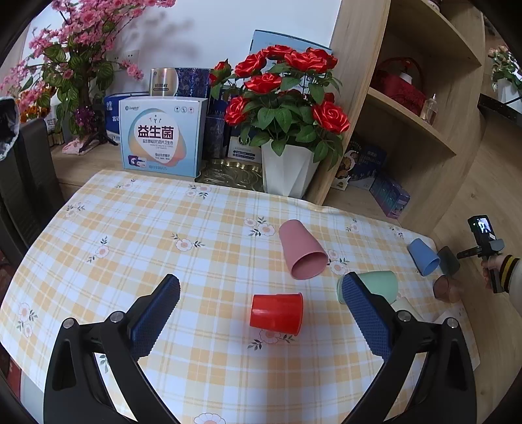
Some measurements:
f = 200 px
(1) If this photo were flipped left-to-right, would the mint-green cup at (x=381, y=283) be to the left or right of the red cup at (x=274, y=312)?
Solution: left
(2) Would a gripper entering from the right border of the photo reach the light blue box at (x=160, y=130) sooner than one entering from the left border?
Solution: no
(3) Setting something down next to the red cup at (x=274, y=312) but not between the red cup at (x=274, y=312) and the mint-green cup at (x=381, y=283), which side of the red cup at (x=274, y=312) should it go, right or left?
Solution: left
(4) If the pink cup at (x=294, y=233) were used as a stand-in for the size of the light blue box at (x=160, y=130), would that underestimate or overestimate the size of the light blue box at (x=160, y=130)?
Solution: underestimate
(5) Is the strip of image to the left of the blue cup at (x=426, y=259) narrower than the strip to its right?
Solution: no
(6) Does the light blue box at (x=160, y=130) need a smaller clear spot on the shelf than the red cup at (x=274, y=312) before the robot sets it down?
Solution: no
